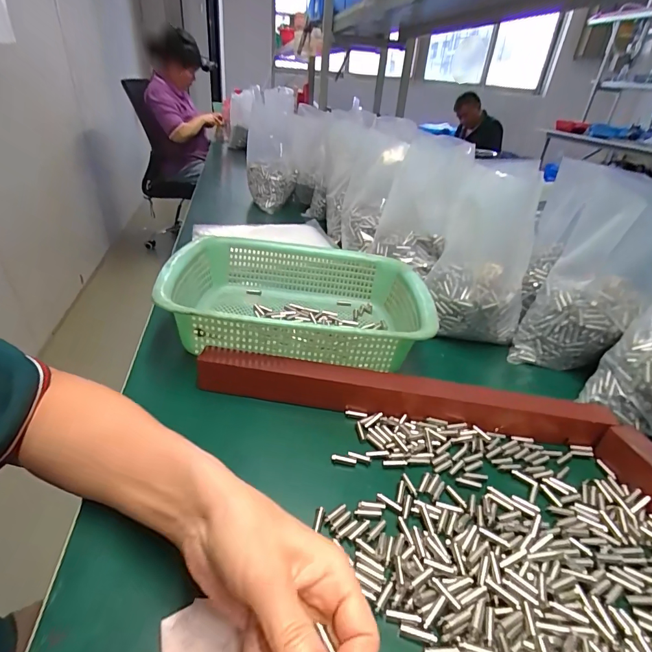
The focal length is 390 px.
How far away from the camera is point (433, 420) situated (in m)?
0.377

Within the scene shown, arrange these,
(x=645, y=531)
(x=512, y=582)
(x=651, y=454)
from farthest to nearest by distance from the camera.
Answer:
1. (x=651, y=454)
2. (x=645, y=531)
3. (x=512, y=582)

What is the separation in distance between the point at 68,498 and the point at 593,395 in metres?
0.574

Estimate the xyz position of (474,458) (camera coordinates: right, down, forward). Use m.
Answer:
(0.133, 0.119, 0.351)

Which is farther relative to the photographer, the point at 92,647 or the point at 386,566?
the point at 386,566

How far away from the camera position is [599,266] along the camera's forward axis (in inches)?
16.90

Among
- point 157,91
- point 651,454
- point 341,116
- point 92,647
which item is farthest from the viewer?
point 157,91

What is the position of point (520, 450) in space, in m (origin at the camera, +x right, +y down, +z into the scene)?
(0.181, 0.116, 0.364)

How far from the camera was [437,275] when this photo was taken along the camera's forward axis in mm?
516

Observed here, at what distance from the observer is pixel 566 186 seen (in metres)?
0.540

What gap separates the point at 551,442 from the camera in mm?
384

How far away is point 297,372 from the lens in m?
0.373

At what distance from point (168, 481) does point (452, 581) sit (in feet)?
0.634

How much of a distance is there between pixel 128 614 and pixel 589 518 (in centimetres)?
33.3

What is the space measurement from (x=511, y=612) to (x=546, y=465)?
148mm

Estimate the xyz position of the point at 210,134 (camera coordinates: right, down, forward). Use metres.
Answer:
(-0.595, -0.984, 2.007)

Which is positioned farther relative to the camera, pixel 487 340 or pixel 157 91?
pixel 157 91

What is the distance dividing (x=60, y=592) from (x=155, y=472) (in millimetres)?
88

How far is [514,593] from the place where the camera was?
0.249 metres

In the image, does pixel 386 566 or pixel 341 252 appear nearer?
pixel 386 566

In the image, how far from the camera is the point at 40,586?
399mm

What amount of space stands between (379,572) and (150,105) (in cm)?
213.4

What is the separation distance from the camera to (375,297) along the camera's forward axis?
58.1cm
